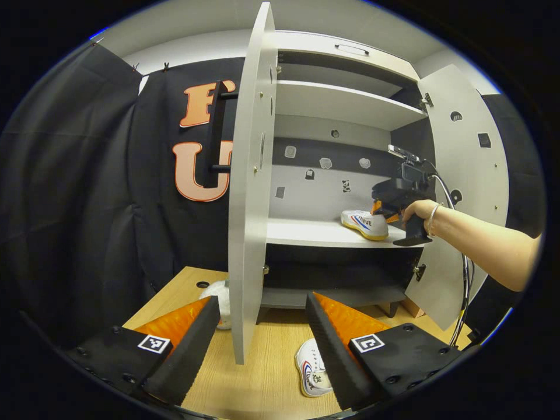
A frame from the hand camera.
If you measured from the camera, would pixel (382, 179) or pixel (390, 284) be closer?
a: pixel (382, 179) b: pixel (390, 284)
b
Distance, pixel (208, 301) to pixel (139, 223)?
a: 35.1 inches b: 54.2 inches c: 83.7 inches d: 129.4 inches
a
need distance pixel (382, 179) to pixel (412, 264)
a: 9.9 inches b: 16.4 inches
b
I want the one farther from the camera, pixel (412, 264) or pixel (139, 223).
a: pixel (139, 223) b: pixel (412, 264)
a
Camera-wise, pixel (208, 301) or pixel (386, 130), which is closer?
a: pixel (386, 130) b: pixel (208, 301)
b
dist pixel (386, 130) to pixel (390, 284)?
a: 28.1 inches b: 14.2 inches
a
